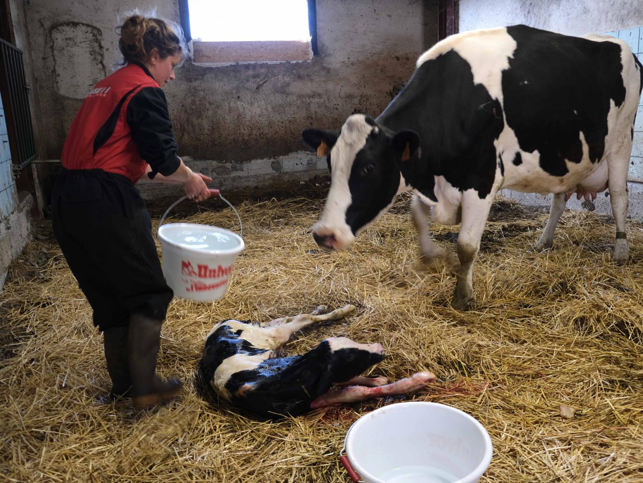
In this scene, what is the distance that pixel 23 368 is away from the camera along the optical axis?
2553 millimetres

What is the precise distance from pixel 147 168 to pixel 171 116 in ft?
15.5

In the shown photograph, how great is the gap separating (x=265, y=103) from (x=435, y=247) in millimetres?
4128

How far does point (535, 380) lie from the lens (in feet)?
7.63

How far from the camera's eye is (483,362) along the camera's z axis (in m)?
2.48

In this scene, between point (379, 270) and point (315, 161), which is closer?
point (379, 270)

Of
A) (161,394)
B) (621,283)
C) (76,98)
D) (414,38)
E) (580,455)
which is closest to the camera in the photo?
(580,455)

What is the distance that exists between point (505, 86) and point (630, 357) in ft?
5.40

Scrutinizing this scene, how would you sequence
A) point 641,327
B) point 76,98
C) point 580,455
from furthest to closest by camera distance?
point 76,98 > point 641,327 > point 580,455

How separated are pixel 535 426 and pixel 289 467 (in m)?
0.98

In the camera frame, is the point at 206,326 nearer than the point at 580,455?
No

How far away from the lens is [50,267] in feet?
13.5

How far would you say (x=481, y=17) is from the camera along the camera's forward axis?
658 centimetres

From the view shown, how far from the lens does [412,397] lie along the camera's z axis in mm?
2226

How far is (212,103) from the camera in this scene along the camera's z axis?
6.86m

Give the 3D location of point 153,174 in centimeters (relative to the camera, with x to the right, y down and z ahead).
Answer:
(-67, -27, 204)

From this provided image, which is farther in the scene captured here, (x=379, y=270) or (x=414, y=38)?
(x=414, y=38)

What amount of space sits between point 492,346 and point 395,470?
1.12 metres

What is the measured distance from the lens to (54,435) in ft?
6.63

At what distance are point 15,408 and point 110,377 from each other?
391 millimetres

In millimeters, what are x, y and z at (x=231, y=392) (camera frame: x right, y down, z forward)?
(-380, 636, 2133)

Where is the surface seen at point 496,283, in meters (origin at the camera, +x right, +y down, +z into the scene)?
(1.17, 0.28, 3.38)

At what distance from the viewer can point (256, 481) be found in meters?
1.81
